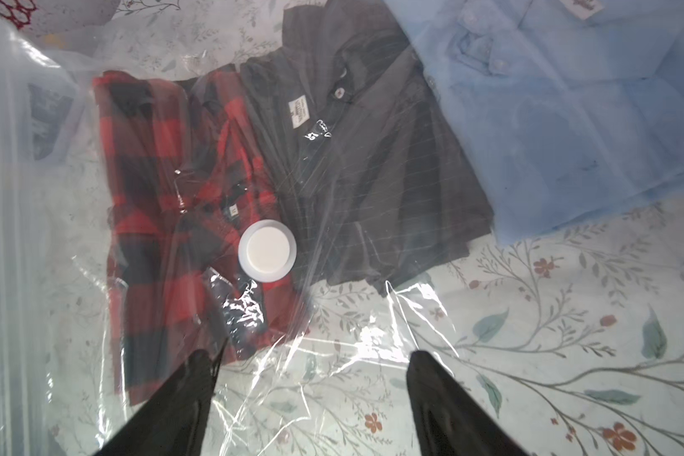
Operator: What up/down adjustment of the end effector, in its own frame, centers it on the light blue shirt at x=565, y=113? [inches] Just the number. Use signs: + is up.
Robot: 1.9
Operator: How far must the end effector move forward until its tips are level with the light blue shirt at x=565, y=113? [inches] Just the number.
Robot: 7.2
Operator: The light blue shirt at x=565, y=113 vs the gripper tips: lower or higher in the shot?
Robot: Higher.
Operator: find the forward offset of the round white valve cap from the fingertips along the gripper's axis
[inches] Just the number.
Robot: 5.9
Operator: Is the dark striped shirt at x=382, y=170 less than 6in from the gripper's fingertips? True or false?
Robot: False.
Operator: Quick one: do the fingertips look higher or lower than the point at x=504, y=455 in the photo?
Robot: Higher.
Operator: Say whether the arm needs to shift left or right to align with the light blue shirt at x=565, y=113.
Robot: right
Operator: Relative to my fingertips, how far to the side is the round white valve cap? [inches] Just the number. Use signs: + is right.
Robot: -1.6
